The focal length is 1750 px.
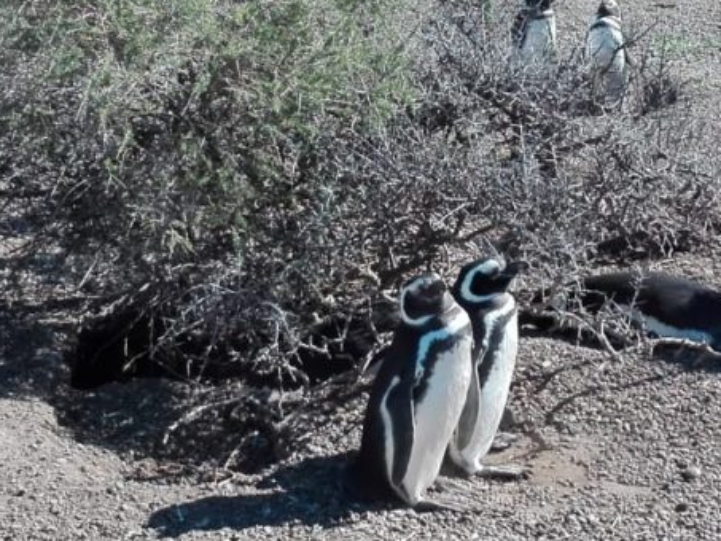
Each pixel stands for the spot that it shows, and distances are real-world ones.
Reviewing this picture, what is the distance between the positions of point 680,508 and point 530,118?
2.03m

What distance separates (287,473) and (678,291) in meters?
1.65

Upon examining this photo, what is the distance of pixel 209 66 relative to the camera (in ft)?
19.4

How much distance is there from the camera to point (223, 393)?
19.8 feet

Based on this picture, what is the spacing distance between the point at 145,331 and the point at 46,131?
0.96 m

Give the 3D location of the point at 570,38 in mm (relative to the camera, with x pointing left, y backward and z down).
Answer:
(-1159, -9602, -1279)

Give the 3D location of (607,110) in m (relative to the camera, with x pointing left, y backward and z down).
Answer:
(-0.97, -6.86, -0.63)

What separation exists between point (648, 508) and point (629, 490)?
0.13 meters

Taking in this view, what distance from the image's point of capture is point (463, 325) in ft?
17.5

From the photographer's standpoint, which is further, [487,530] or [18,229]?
[18,229]

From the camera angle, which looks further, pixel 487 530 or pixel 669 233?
pixel 669 233

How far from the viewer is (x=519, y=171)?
618cm

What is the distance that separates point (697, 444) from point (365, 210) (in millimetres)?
1435

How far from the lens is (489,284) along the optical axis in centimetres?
563

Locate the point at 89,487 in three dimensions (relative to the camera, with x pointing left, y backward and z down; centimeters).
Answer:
(82, -537, 66)

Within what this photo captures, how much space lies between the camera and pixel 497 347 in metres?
5.56

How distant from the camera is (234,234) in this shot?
232 inches

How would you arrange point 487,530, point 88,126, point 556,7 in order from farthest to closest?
point 556,7, point 88,126, point 487,530

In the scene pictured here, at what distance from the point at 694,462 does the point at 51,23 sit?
2554 mm

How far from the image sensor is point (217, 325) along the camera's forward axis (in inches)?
231

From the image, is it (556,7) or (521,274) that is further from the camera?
(556,7)

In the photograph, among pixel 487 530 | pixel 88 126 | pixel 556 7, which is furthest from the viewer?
pixel 556 7

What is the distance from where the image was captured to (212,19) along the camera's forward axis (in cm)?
587
